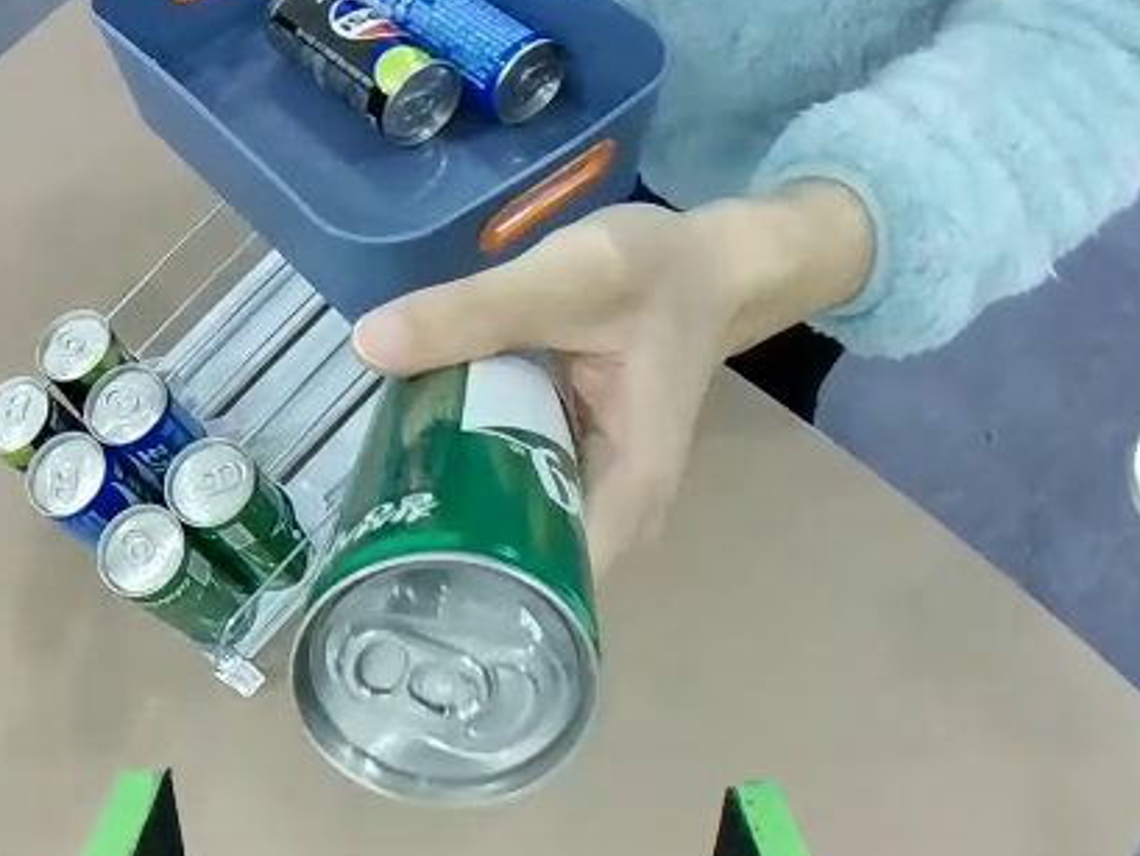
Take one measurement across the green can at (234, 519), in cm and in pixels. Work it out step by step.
Physical size ~ 4.9 cm
Edges: (209, 545), (272, 482)
Apparent size = sqrt((272 - 209)**2 + (545 - 482)**2) = 89 px
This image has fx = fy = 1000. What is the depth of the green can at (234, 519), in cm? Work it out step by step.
Distance = focal length * physical size / apparent size = 1000 * 4.9 / 89 = 55.1 cm
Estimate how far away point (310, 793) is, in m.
0.607
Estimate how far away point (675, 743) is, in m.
0.582
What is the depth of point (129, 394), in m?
0.559
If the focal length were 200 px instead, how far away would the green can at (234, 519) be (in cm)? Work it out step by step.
Distance = focal length * physical size / apparent size = 200 * 4.9 / 89 = 11.0 cm
